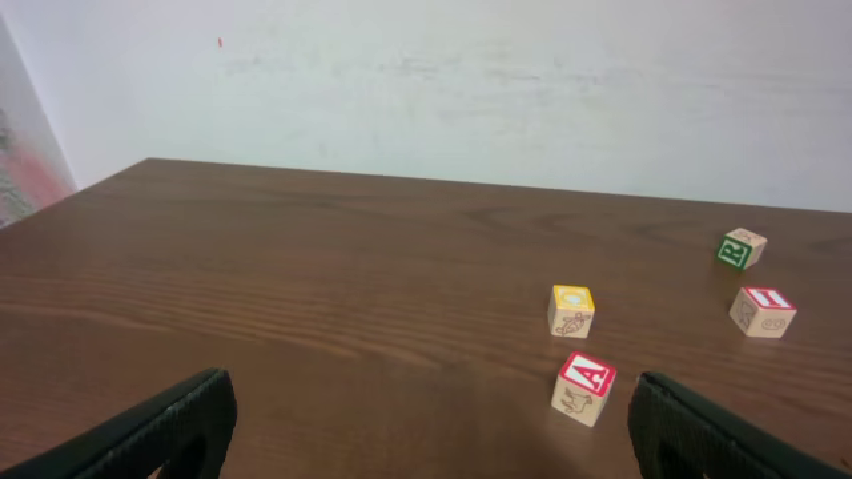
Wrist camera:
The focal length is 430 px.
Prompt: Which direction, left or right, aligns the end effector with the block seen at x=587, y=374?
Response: Right

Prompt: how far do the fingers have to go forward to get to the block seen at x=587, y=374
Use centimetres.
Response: 14.2 centimetres

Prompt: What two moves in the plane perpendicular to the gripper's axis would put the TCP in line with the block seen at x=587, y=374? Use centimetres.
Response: Right 10.3 centimetres, down 12.9 centimetres

